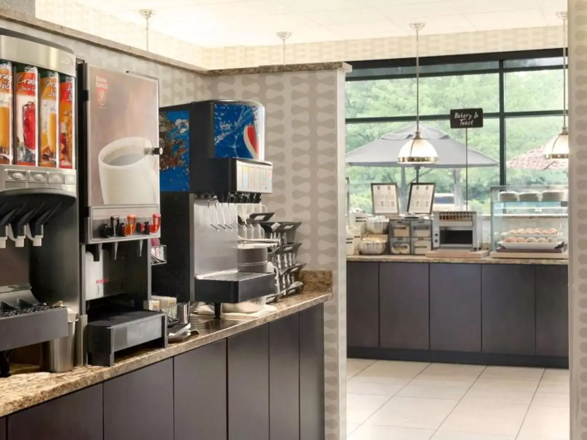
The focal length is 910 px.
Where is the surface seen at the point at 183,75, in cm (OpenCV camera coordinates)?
(-53, -70, 436)

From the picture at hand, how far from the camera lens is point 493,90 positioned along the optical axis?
9.99 m

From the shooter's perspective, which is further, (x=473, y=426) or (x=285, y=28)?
(x=285, y=28)

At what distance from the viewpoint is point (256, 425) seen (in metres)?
3.61

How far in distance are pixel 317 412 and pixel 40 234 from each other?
7.61 feet

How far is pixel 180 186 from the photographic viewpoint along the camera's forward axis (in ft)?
11.5

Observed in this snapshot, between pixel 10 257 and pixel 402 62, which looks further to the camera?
pixel 402 62

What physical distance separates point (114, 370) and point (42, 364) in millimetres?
202

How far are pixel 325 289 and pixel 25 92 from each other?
8.34 ft

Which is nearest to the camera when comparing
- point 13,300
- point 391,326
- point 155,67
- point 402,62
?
point 13,300

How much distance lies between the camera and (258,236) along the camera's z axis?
410cm

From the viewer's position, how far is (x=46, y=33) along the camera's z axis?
10.3 feet

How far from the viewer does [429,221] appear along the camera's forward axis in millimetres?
8248

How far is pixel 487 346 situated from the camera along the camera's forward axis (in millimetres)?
7771

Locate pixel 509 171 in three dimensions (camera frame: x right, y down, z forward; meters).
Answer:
(2.33, -0.53, 10.00)

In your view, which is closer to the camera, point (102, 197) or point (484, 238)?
point (102, 197)

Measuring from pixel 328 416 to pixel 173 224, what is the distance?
61.7 inches

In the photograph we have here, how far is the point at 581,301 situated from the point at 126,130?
101 inches

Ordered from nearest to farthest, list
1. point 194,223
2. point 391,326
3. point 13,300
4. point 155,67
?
1. point 13,300
2. point 194,223
3. point 155,67
4. point 391,326

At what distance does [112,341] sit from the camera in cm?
251

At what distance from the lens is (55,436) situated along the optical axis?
7.52ft

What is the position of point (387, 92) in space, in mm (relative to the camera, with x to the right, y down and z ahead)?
(1059, -1440, 10384)

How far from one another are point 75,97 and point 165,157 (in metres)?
1.16
